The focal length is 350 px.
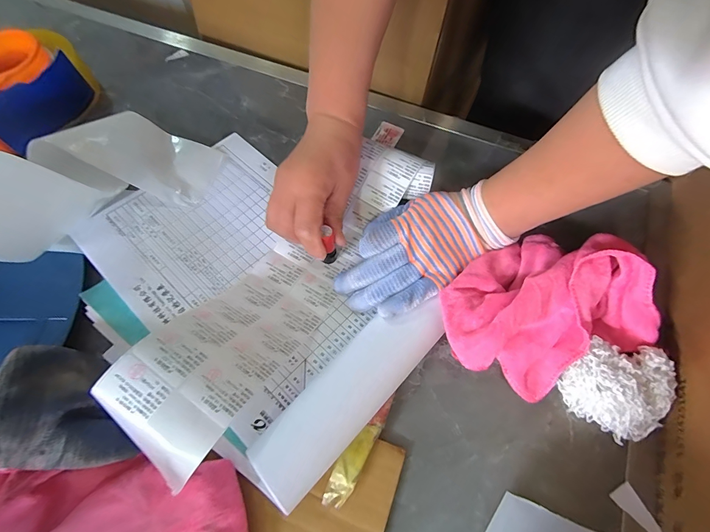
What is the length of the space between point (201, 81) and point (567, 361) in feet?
1.716

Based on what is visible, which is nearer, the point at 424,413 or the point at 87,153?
the point at 424,413

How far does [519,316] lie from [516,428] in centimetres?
9.9

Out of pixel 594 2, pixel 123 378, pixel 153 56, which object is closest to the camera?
pixel 123 378

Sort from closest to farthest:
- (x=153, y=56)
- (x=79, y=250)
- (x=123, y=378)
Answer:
(x=123, y=378) < (x=79, y=250) < (x=153, y=56)

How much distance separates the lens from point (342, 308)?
12.87 inches

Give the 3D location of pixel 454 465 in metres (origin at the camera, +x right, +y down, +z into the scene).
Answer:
(0.079, 0.160, 0.280)

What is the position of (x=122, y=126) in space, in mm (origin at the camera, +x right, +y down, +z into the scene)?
(-255, -153, 384)

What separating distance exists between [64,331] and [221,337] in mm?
158

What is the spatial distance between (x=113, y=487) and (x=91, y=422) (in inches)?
2.15

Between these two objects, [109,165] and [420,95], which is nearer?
[109,165]

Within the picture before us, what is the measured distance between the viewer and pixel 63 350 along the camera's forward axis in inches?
10.96

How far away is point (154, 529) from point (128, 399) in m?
0.098

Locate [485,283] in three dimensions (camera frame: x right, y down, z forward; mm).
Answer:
(113, 16, 303)

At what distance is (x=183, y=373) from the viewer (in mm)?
237

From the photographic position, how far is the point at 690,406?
0.885ft

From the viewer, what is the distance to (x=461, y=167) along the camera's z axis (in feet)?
1.353

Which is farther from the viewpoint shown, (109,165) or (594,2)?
(594,2)

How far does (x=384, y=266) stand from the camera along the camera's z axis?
31.2 cm

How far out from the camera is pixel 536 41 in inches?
19.32

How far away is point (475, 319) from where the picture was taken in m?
0.285

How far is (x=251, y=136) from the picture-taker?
418mm

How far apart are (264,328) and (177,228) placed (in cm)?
14.8
